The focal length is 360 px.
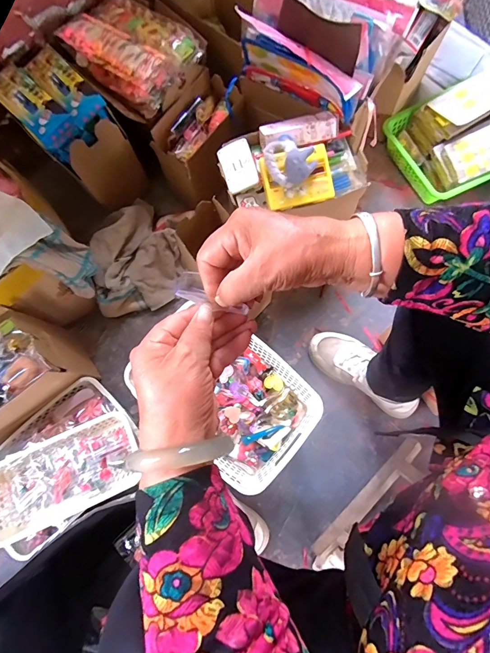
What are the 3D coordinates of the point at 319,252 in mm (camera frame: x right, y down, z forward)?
(52, -50, 248)

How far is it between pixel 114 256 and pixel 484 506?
74.3cm

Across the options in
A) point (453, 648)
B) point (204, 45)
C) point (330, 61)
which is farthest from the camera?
point (204, 45)

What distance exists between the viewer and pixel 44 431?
0.661m

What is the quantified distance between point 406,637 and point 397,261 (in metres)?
0.227

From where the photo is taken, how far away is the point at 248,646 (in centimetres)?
19.8

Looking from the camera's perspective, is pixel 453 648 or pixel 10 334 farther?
pixel 10 334

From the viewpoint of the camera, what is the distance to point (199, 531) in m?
0.214

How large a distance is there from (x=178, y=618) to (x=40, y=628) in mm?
625

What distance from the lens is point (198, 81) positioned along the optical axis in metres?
0.763

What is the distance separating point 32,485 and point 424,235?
0.667m

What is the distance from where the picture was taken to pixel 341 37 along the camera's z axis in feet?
1.847

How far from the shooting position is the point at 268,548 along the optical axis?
690 mm

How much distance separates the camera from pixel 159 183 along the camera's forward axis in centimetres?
89.6

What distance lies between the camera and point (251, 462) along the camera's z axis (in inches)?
24.20

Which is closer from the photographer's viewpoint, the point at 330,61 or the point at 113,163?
the point at 330,61

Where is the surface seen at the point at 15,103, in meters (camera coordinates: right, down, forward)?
(-0.426, -0.413, 0.684)

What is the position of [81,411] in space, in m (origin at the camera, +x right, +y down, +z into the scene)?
(-0.309, 0.163, 0.677)

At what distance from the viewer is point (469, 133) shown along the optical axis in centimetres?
77.9

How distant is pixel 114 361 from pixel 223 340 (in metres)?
0.583

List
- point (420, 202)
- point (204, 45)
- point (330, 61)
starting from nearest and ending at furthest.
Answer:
point (330, 61)
point (204, 45)
point (420, 202)

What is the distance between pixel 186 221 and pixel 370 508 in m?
0.644

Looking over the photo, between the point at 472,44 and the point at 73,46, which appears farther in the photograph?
the point at 472,44
